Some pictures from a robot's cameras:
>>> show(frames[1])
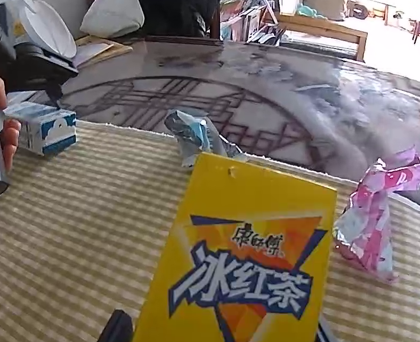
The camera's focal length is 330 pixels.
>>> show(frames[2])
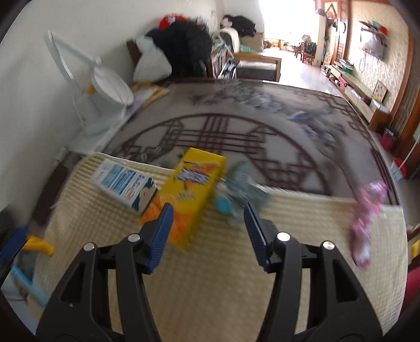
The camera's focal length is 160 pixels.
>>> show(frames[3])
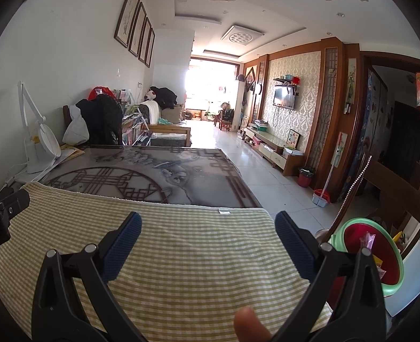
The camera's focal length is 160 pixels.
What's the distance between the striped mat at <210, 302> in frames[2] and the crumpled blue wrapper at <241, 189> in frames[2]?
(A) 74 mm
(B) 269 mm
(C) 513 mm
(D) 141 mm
D
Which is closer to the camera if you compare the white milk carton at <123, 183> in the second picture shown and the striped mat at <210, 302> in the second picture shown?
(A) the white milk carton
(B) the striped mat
B
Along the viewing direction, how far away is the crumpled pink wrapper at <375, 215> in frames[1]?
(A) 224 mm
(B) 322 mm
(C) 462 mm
A
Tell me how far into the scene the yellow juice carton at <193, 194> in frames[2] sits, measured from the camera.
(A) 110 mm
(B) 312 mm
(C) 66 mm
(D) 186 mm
D
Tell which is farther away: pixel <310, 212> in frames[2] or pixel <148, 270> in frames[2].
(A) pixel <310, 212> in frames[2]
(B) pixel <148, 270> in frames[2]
A
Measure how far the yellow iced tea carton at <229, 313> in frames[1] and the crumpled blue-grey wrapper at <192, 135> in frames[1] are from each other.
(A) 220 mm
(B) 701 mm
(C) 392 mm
A
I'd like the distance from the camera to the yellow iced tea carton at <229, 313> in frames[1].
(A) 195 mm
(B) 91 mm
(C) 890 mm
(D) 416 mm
B
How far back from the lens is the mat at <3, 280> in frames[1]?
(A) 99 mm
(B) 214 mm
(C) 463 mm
B
